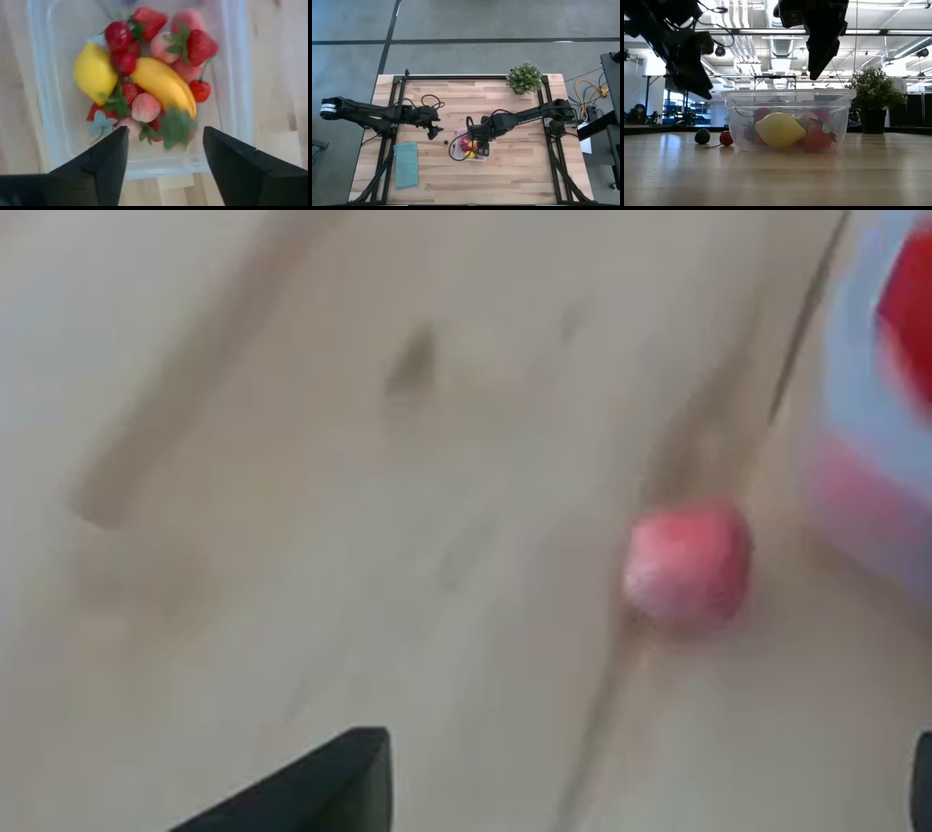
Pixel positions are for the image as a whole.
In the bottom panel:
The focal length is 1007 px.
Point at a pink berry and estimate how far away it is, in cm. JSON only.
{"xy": [685, 564], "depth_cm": 20.7}
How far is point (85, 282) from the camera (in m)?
0.22
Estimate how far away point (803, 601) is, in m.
0.23
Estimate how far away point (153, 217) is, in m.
0.23
